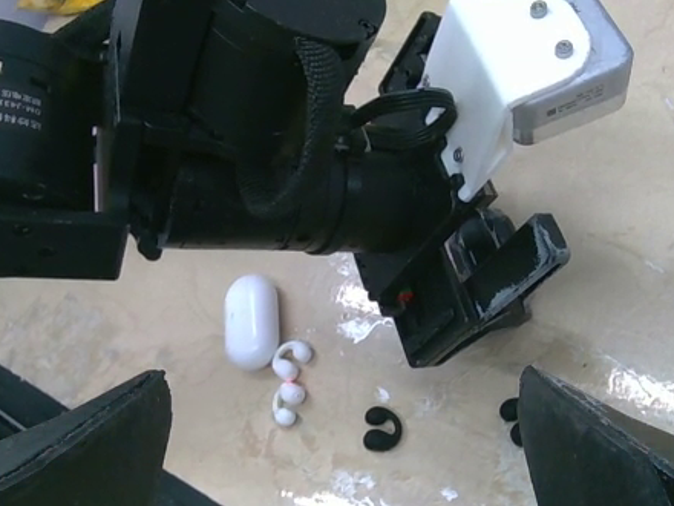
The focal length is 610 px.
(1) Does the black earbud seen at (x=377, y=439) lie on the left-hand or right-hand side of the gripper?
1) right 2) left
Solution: 1
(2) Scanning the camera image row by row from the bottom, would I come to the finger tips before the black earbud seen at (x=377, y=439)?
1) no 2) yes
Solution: 1
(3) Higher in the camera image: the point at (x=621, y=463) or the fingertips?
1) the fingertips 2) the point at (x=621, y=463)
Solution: 1
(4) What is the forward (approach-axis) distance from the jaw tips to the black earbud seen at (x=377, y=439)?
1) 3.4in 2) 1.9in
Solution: 1
